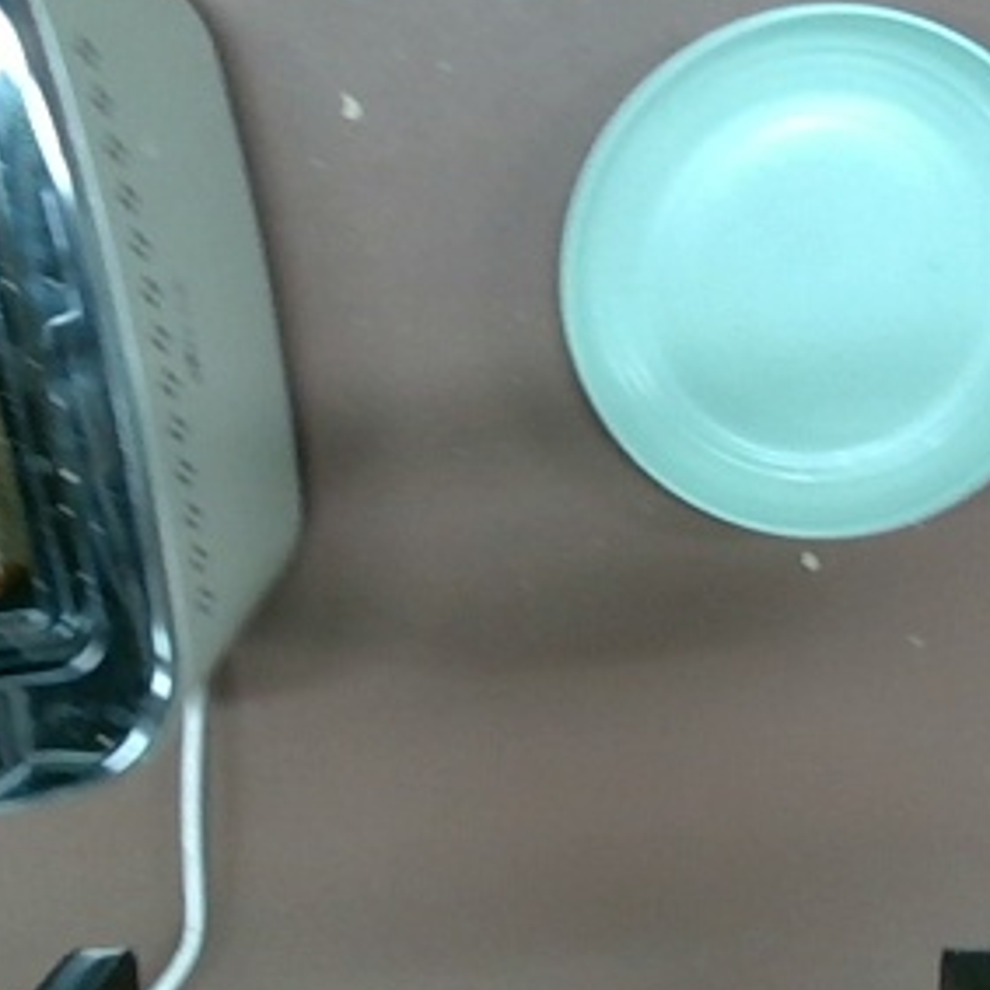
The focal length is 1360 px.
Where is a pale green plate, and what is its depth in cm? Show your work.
Position in the image: (823, 285)
Edges: (827, 5), (827, 536)
Apparent size = 536 - 5 = 531 px
True size ~ 19.9 cm
Distance = focal length * true size / apparent size = 1360 * 19.9 / 531 = 51.0 cm
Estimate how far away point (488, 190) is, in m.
0.518
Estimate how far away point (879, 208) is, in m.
0.517
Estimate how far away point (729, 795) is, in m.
0.584
